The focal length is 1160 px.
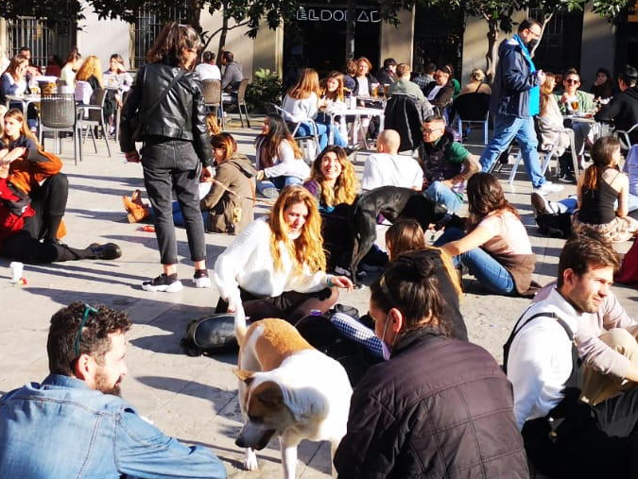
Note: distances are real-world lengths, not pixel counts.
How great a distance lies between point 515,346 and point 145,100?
3772 millimetres

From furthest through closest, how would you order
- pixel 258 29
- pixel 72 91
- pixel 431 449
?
pixel 258 29
pixel 72 91
pixel 431 449

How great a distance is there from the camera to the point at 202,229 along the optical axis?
881 cm

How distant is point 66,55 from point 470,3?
34.9 ft

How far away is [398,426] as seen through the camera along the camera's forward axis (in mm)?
3535

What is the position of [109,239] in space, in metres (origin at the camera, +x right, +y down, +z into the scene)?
(-1.90, 0.00, 10.38)

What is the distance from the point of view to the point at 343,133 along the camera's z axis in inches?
613

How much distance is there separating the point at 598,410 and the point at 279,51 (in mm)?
22149

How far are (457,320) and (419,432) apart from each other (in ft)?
5.19

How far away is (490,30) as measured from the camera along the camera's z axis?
21.6m

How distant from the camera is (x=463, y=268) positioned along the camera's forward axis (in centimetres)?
869

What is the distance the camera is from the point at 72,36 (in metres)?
27.3

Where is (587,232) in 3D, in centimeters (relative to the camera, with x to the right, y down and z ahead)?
(129, -4, 566)

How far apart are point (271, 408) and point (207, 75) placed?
1476 cm

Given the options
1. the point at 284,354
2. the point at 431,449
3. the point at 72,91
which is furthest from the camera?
the point at 72,91

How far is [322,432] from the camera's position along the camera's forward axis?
4581mm

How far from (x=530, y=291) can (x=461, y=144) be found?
6.80 meters

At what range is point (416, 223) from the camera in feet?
21.1

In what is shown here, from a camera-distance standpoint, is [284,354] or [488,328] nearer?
[284,354]

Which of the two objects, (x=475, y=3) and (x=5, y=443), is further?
(x=475, y=3)

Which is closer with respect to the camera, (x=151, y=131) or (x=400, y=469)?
(x=400, y=469)

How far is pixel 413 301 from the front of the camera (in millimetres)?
3823

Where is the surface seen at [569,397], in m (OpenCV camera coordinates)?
(1.13, 0.71, 5.37)
